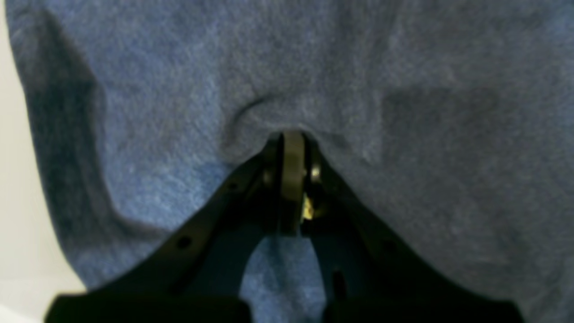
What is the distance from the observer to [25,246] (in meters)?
0.125

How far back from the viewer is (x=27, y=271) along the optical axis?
12.8 centimetres

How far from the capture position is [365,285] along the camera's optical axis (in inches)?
2.49

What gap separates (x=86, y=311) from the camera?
4.0 centimetres

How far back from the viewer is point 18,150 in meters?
0.113

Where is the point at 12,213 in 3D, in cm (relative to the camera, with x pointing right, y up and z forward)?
(-14.1, -2.5, 11.9)

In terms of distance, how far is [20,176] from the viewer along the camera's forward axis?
11.6 cm

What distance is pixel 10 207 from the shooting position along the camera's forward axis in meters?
0.118

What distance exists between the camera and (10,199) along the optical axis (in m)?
0.118

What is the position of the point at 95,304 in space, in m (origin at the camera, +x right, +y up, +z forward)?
(-0.032, -0.023, 0.039)

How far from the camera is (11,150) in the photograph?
0.372 feet

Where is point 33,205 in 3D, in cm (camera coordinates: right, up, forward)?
(-13.0, -2.1, 12.0)
